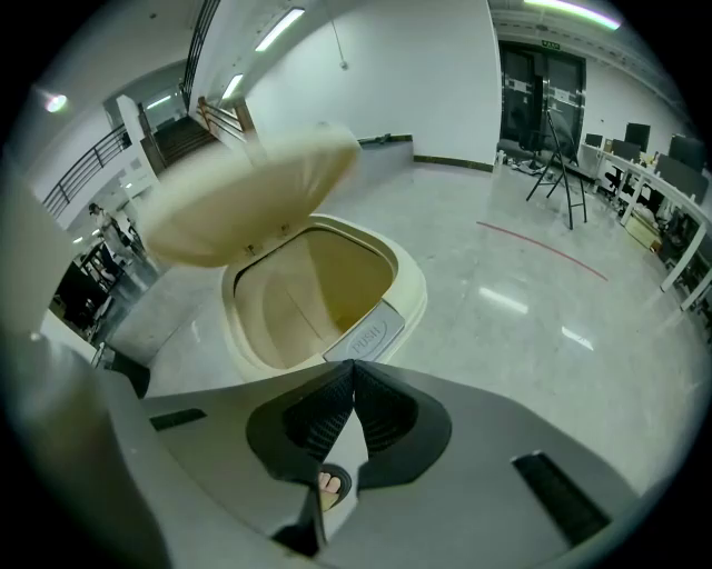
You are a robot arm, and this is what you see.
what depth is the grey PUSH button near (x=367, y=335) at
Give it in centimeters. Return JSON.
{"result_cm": 13.0}

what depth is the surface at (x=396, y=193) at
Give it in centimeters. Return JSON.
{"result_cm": 124.6}

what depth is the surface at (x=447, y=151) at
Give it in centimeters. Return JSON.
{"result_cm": 158.9}

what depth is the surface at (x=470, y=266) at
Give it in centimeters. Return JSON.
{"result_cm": 62.6}

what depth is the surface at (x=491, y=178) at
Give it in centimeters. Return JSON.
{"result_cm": 129.2}

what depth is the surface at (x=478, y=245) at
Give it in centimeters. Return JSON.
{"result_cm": 69.7}

